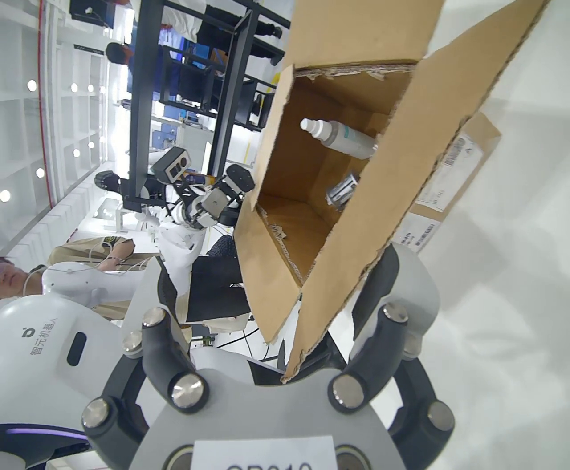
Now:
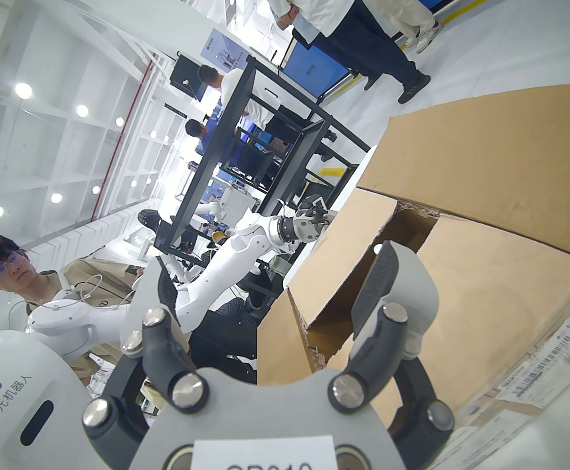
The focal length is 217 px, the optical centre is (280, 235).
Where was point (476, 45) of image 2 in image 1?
out of view
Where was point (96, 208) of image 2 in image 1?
[50, 193]
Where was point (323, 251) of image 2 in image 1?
[266, 144]
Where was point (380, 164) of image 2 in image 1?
[295, 41]
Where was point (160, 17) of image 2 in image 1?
out of view
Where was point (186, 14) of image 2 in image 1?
out of view
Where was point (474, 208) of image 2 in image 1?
[354, 52]
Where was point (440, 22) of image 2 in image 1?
out of view
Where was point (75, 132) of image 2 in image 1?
out of view
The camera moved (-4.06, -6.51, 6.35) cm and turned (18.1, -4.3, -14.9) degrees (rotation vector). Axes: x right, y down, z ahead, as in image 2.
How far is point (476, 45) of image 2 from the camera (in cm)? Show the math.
In image 1: out of view, so can't triangulate
Depth by eye ~ 106.2 cm
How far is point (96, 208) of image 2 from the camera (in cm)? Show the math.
In image 1: (50, 193)
Lens distortion: too large to triangulate
Depth by eye ~ 470.2 cm
